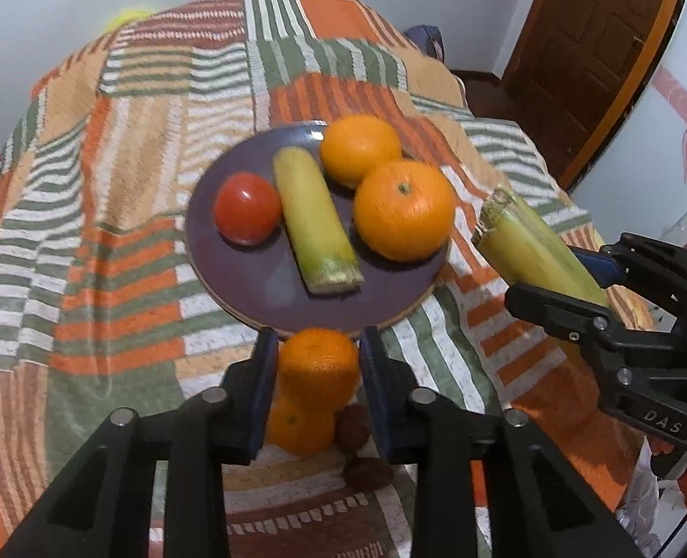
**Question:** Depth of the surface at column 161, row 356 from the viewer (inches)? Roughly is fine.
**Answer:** 7 in

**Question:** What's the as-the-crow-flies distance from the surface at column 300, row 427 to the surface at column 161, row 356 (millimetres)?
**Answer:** 96 mm

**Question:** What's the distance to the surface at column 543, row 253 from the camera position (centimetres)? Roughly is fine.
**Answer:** 12 cm

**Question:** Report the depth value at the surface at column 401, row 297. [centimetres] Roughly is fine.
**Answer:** 20 cm

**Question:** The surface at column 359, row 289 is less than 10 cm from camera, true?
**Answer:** no

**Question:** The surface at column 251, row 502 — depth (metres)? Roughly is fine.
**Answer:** 0.13 m

